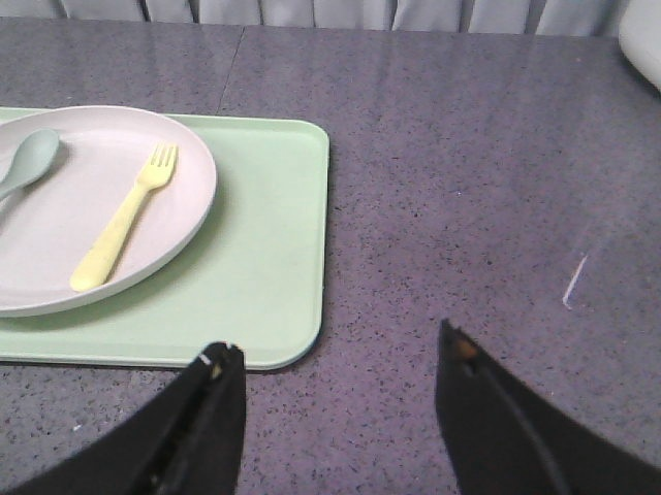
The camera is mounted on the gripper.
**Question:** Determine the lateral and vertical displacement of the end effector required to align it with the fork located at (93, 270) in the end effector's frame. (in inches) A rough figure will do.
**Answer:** left by 7 in; down by 3 in

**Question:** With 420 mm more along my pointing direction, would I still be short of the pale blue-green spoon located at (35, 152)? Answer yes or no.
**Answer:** no

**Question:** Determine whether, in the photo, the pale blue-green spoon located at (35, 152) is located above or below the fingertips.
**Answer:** above

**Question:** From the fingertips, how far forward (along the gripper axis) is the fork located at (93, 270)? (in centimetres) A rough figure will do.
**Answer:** 22 cm

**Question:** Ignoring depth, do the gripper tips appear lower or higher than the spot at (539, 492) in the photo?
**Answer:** higher

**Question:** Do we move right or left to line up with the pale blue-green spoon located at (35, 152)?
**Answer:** left

